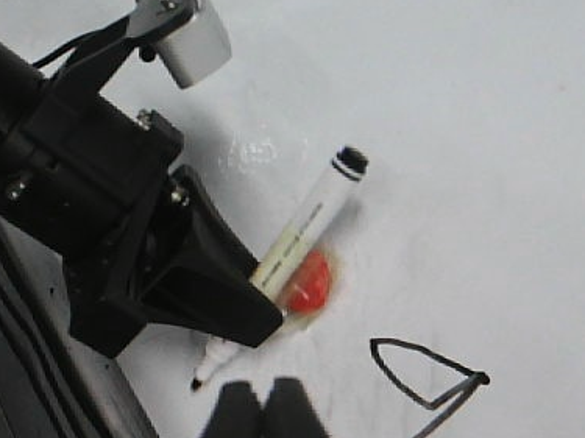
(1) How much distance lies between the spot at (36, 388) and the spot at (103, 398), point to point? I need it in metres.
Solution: 0.256 m
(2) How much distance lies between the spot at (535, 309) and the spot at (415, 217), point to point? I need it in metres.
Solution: 0.065 m
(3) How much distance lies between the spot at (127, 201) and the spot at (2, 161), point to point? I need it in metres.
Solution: 0.048 m
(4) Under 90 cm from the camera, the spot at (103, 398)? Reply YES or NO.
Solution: YES
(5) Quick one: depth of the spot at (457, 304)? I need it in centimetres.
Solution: 32.2 cm
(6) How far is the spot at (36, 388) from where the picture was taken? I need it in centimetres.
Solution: 61.2 cm
